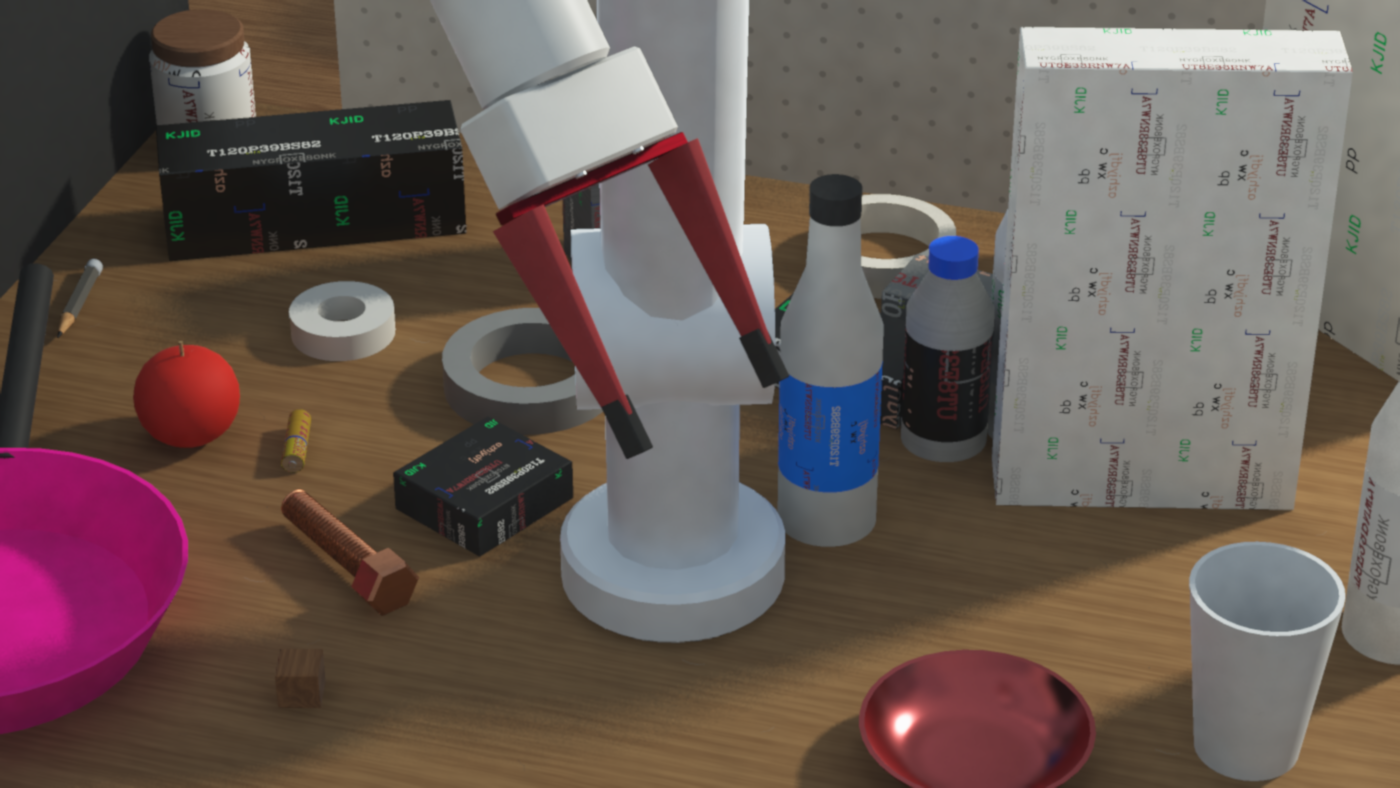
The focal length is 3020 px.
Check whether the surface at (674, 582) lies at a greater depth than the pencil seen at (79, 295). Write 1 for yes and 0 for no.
0

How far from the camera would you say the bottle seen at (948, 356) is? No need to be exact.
1.8 metres

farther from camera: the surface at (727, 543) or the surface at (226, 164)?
the surface at (226, 164)

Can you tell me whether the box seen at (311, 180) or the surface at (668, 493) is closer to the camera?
the surface at (668, 493)

